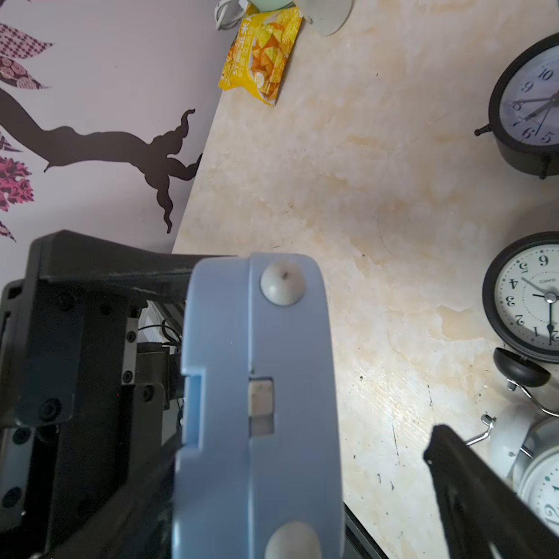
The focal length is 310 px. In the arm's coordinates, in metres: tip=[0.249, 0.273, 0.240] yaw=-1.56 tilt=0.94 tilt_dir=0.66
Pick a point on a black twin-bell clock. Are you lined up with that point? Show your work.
Black twin-bell clock: at (554, 295)
Where the gripper would land, going straight down: (314, 447)
Offset right in the image ≈ 0.058 m
Offset up in the image ≈ 0.062 m
Image right, in the arm's axes = (cos(yaw), sin(yaw)) = (cos(-1.56), sin(-1.56)) = (0.011, -1.000)
Image up, in the arm's axes = (-sin(yaw), cos(yaw)) = (1.000, 0.011)
Move = offset right * image right + offset up * image up = 0.058 * (0.011, -1.000) + 0.062 * (1.000, 0.011) = (0.063, -0.057) m
Goal = tip + move = (0.249, 0.273) + (0.063, -0.057) = (0.312, 0.216) m
Length of the move = sqrt(0.063^2 + (-0.057)^2) = 0.085 m
Lined up (within 0.02 m)? 0.085 >= 0.02, so no
